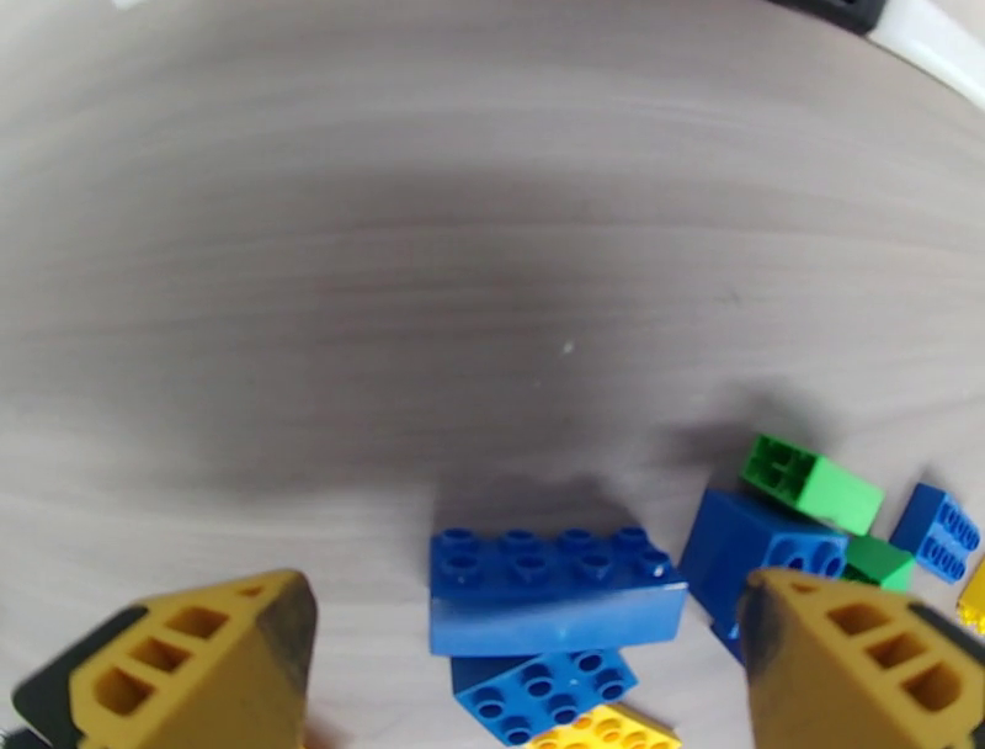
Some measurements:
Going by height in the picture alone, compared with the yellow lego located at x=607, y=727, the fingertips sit higher.
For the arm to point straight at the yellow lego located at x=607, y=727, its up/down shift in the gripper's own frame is 0.095 m down.
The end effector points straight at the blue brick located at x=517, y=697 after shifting 0.002 m left and 0.062 m down.
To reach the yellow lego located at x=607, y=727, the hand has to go right.
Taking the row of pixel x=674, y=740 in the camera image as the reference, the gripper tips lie above it.
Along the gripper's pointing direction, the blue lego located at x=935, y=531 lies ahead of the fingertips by 0.039 m.
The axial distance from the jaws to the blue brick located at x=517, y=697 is 0.008 m.
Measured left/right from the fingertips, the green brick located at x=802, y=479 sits 0.078 m right.
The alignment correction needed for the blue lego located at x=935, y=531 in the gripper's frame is 0.173 m right and 0.048 m down.
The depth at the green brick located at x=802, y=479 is 0.126 m.
